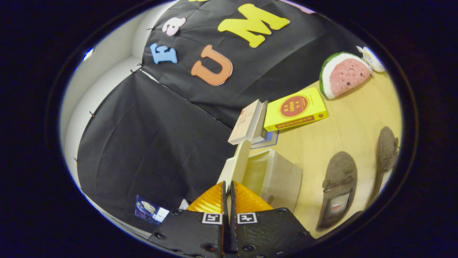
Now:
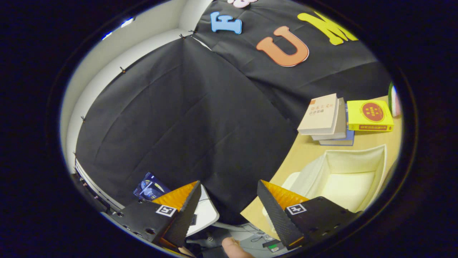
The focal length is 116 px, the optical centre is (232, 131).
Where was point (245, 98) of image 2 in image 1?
[194, 120]
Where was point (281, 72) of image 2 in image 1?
[215, 91]
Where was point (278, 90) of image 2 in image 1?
[219, 107]
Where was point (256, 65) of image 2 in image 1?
[195, 90]
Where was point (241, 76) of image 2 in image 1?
[186, 102]
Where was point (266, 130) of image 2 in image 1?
[219, 144]
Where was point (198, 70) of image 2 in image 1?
[151, 105]
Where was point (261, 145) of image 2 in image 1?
[219, 157]
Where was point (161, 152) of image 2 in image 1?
[143, 179]
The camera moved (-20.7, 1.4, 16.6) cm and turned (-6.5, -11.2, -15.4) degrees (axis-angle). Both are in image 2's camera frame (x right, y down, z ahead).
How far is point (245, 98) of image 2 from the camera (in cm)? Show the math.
In image 1: (194, 120)
Lens distortion: too large to triangulate
Estimated depth ≈ 89.0 cm
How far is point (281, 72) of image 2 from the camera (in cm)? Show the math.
In image 1: (215, 91)
Lens distortion: too large to triangulate
Estimated depth ≈ 68.0 cm
